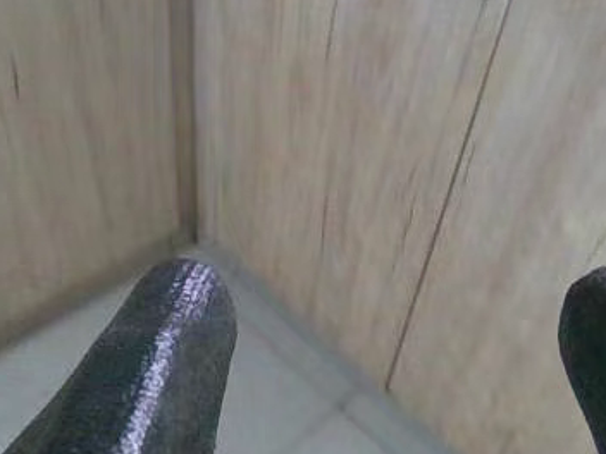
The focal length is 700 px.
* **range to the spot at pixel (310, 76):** 29.8 inches.
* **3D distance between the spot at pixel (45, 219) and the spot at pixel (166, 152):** 7.3 inches.
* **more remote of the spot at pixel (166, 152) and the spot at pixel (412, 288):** The spot at pixel (166, 152).
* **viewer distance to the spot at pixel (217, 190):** 40.0 inches.
